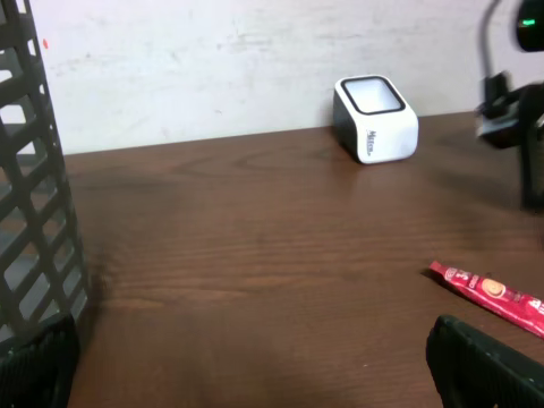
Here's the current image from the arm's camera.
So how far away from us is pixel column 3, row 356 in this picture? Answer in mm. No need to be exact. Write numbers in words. Sixty-nine millimetres
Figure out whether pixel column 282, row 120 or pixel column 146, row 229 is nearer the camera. Pixel column 146, row 229
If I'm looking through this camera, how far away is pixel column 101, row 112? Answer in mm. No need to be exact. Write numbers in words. Five hundred fifty-four millimetres
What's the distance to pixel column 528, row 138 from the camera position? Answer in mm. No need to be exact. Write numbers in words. Two hundred eighty-one millimetres
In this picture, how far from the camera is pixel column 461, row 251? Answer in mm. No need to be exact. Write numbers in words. Three hundred sixty-eight millimetres
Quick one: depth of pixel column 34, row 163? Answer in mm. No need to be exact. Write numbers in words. One hundred ninety-three millimetres
